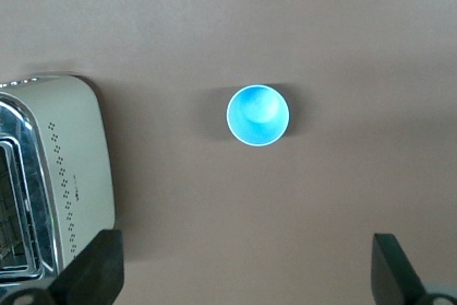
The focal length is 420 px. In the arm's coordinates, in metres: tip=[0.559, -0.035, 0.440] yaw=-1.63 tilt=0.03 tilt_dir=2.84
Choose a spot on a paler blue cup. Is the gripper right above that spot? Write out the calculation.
Paler blue cup: pixel (257, 110)
Where the gripper would land: (270, 105)
Offset right in the image ≈ -0.018 m
Offset up in the image ≈ -0.008 m
Image right, in the arm's axes = (cos(yaw), sin(yaw)) = (cos(-1.63), sin(-1.63)) = (-0.059, -0.998)
Image up, in the arm's axes = (-sin(yaw), cos(yaw)) = (0.998, -0.059)
Move = offset right × image right + offset up × image up = -0.018 × (-0.059, -0.998) + (-0.008) × (0.998, -0.059) = (-0.007, 0.018) m
New position = tip + move = (0.559, -0.035) + (-0.007, 0.018) = (0.552, -0.017) m
Distance to move = √((-0.007)² + 0.018²) = 0.019 m
Lined up (within 0.02 m)? 0.019 < 0.02, so yes
